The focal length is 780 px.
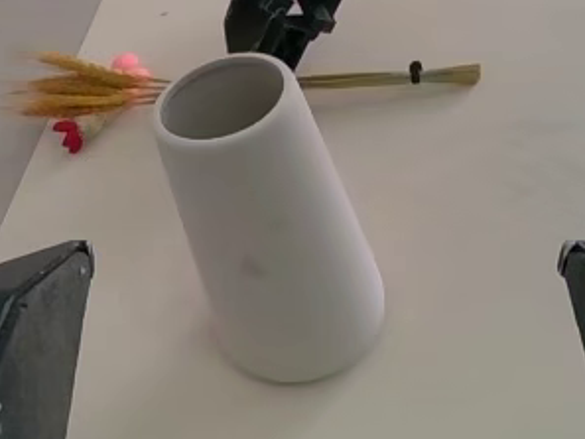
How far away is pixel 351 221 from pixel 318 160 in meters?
0.039

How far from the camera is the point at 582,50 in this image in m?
0.461

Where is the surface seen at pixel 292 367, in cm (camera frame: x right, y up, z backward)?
(0.0, -6.5, -33.9)

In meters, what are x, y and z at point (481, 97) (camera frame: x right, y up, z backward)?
(0.108, 0.070, -0.451)

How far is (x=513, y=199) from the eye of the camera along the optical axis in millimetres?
394

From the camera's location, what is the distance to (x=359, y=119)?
0.464 m

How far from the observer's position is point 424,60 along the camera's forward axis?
0.487m

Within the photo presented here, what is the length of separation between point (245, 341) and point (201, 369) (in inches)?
1.69

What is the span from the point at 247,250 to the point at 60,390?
210 mm

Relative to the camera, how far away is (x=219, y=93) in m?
0.304

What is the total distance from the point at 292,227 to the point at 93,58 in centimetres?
35.8

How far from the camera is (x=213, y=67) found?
0.300 metres

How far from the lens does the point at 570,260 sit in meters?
0.101

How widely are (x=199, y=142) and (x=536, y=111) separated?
0.237 m

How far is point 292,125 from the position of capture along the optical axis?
277 mm

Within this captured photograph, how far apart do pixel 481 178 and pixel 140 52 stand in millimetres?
291

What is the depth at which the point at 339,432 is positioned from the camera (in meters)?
0.330

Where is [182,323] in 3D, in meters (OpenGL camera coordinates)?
(-0.056, -0.053, -0.387)
